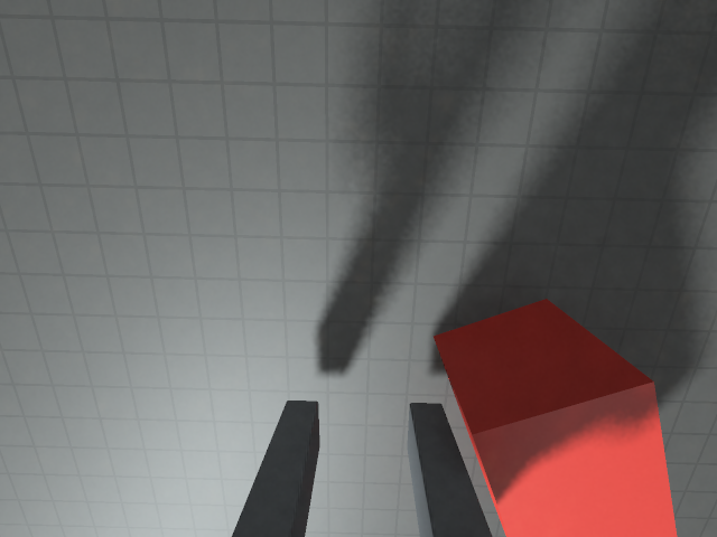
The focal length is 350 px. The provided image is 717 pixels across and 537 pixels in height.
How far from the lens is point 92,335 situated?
0.332ft

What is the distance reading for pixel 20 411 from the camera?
4.32 inches

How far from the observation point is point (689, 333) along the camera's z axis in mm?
99

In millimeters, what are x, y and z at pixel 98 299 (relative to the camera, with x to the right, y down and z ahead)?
(-73, 9, 98)

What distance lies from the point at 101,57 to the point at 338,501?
14.6 cm

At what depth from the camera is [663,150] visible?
8.4cm

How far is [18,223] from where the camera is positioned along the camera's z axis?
9.1 centimetres

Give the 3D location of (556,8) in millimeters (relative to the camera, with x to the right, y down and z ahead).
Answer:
(43, -57, 75)

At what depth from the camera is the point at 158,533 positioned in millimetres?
126

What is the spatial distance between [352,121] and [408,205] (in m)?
0.02

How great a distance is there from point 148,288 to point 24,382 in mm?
54

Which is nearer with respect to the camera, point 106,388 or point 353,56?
point 353,56

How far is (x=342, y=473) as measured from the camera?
0.12 metres

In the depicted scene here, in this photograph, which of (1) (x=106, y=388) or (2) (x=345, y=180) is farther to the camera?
(1) (x=106, y=388)

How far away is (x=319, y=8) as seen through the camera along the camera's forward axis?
7.5 centimetres
